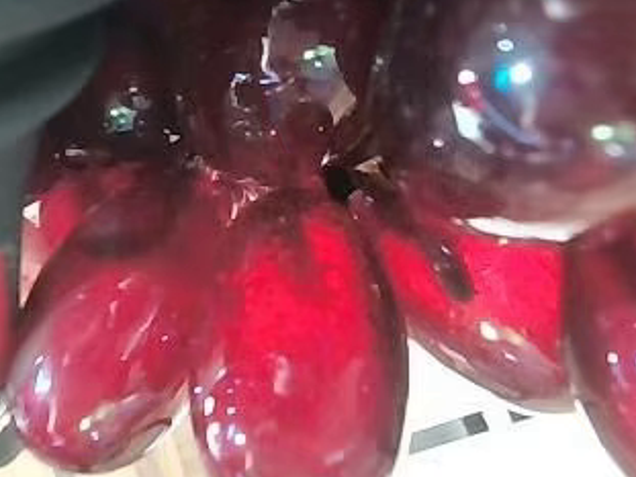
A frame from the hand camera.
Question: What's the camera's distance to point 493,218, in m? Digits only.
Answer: 0.065

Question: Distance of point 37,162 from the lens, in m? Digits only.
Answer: 0.087

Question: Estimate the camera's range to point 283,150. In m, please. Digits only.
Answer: 0.080

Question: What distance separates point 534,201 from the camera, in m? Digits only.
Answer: 0.062

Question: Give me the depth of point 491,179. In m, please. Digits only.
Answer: 0.062

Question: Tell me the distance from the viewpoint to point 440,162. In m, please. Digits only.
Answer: 0.064

